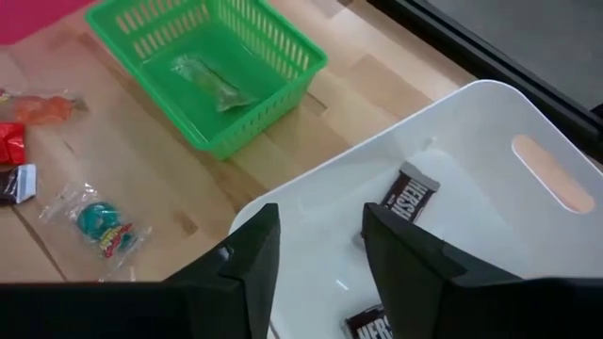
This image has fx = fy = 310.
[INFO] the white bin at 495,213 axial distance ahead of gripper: 11.0 centimeters.
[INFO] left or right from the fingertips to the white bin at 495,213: Right.
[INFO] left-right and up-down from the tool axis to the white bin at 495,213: 13.7 centimeters right and 5.8 centimeters down.
